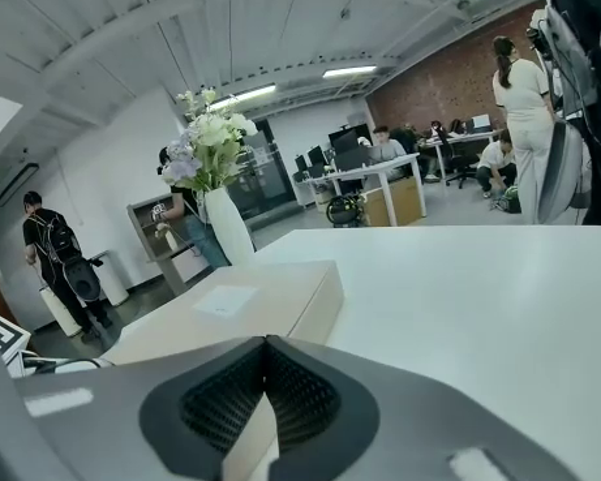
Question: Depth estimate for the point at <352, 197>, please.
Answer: 271cm from the camera.

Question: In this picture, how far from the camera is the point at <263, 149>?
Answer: About 442cm from the camera.

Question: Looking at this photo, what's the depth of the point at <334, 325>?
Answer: 23cm from the camera.

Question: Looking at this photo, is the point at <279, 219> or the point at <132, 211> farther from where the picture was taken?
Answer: The point at <279, 219> is deeper.

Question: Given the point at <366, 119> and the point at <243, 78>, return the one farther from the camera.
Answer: The point at <366, 119>.

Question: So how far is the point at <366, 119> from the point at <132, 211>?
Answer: About 584cm apart.

